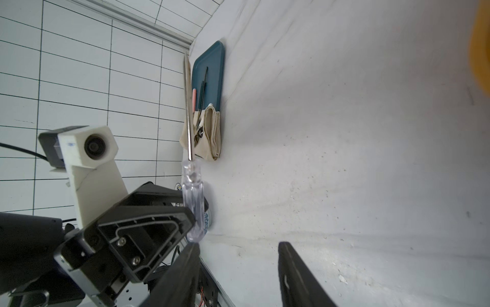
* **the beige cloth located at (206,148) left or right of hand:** Left
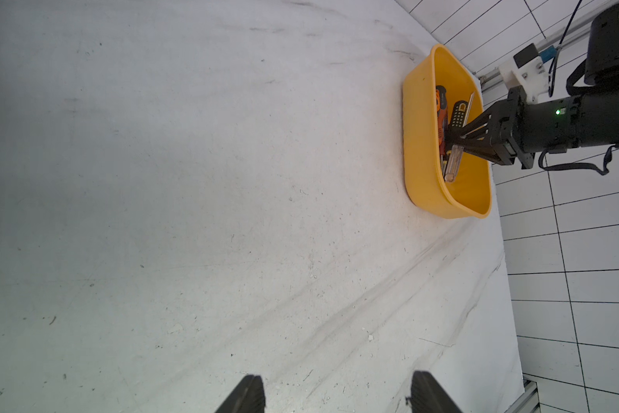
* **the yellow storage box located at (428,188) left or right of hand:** Right
